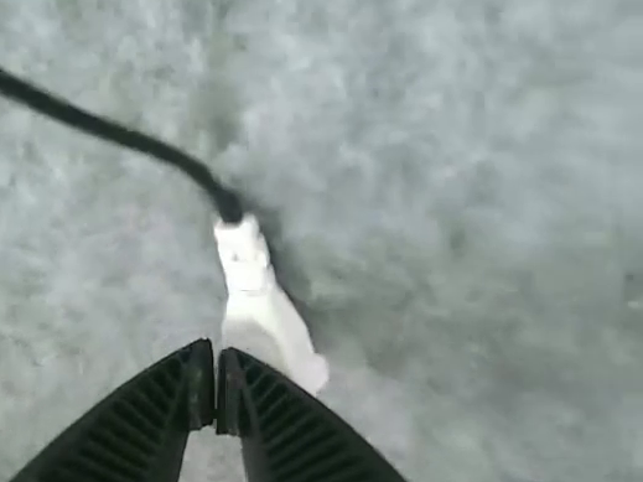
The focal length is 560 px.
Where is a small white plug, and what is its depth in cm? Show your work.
Position in the image: (264, 326)
Endpoints: (222, 330), (287, 297)
Apparent span = √((287 - 222)² + (330 - 297)²) = 73 px
Real span ≈ 1.6 cm
Depth = focal length · real span / apparent span = 560 · 1.6 / 73 = 12.3 cm
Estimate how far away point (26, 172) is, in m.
0.118
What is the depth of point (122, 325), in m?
0.137
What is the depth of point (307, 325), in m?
0.121
